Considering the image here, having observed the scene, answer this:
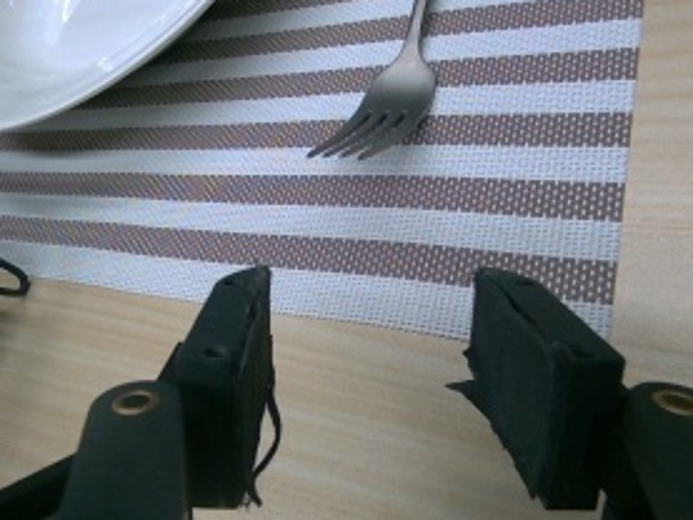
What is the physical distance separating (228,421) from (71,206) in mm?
184

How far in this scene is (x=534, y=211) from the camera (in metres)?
0.150

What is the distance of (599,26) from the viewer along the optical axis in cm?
16.9

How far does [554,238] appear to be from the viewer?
0.477ft

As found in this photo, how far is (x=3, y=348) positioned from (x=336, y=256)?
0.447 ft

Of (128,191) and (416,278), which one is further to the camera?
(128,191)

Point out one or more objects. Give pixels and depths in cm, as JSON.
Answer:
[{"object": "fork", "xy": [396, 96], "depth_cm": 18.1}]

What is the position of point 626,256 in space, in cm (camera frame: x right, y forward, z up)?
(6.9, 13.8, 0.1)

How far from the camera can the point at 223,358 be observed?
0.071m

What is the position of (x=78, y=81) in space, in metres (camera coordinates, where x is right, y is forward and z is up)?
(-0.098, 0.196, 0.066)

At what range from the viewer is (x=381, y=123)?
17.6 cm

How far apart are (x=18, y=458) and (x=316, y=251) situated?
4.81 inches

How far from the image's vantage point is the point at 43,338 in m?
0.195

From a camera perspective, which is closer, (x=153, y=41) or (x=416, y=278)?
(x=416, y=278)

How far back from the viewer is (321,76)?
20.1 centimetres

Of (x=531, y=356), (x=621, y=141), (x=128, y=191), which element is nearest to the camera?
(x=531, y=356)

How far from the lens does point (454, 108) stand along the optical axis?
0.174m

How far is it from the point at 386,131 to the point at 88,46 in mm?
168
